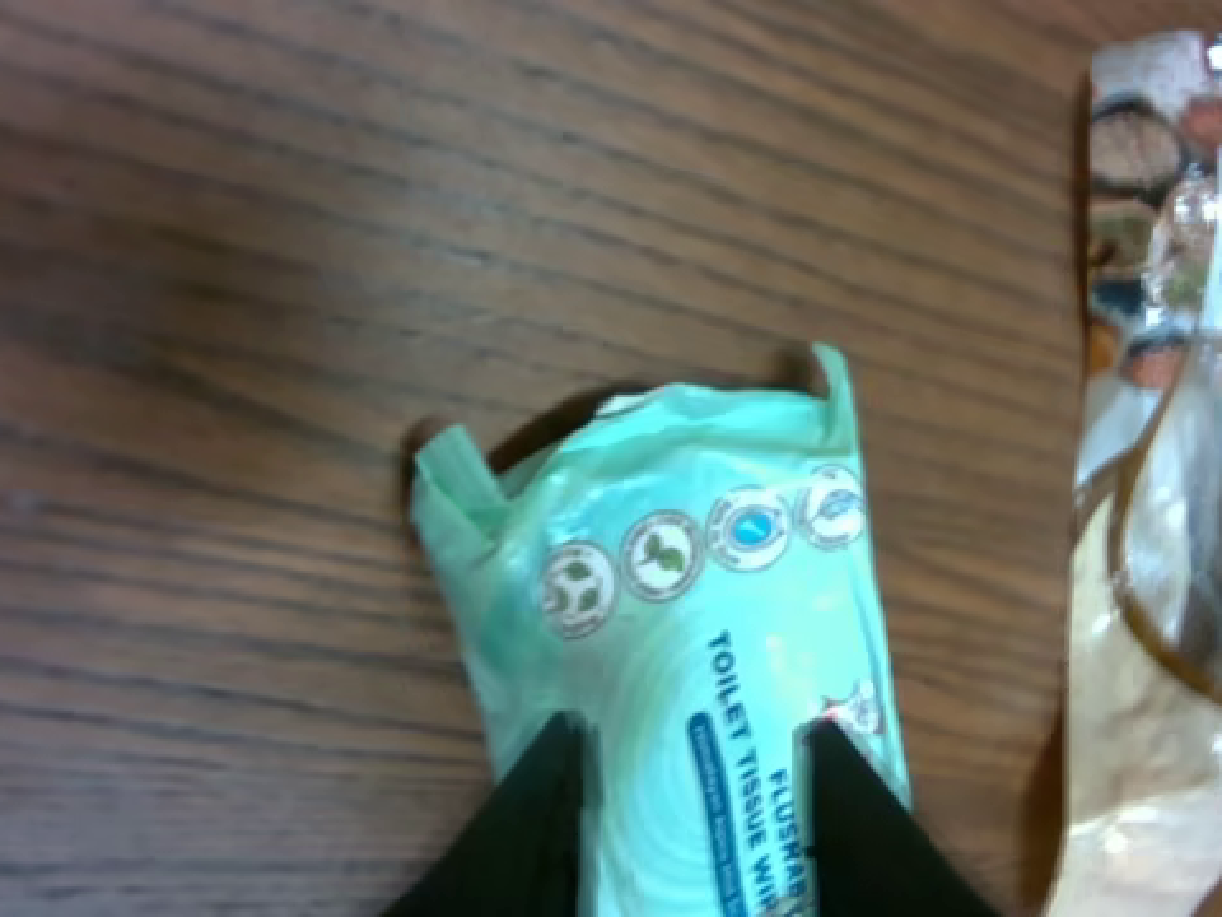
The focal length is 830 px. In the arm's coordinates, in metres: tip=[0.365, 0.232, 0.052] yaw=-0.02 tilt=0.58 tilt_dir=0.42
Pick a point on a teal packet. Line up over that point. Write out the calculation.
Teal packet: at (655, 561)
Spot straight below the gripper: (651, 696)
Gap right in the image ≈ 0.005 m
Gap up in the image ≈ 0.015 m
Image right, in the arm's axes = (cos(yaw), sin(yaw)) = (cos(-0.02), sin(-0.02)) = (1.000, -0.020)
Image up, in the arm's axes = (-sin(yaw), cos(yaw)) = (0.020, 1.000)
Move = gap right × image right + gap up × image up = 0.005 × (1.000, -0.020) + 0.015 × (0.020, 1.000) = (0.005, 0.015) m
Target = tip + move = (0.365, 0.232) + (0.005, 0.015) = (0.370, 0.247) m
Length of the move = √(0.005² + 0.015²) = 0.016 m
Lined up already (within 0.02 m)? 0.016 < 0.02, so yes
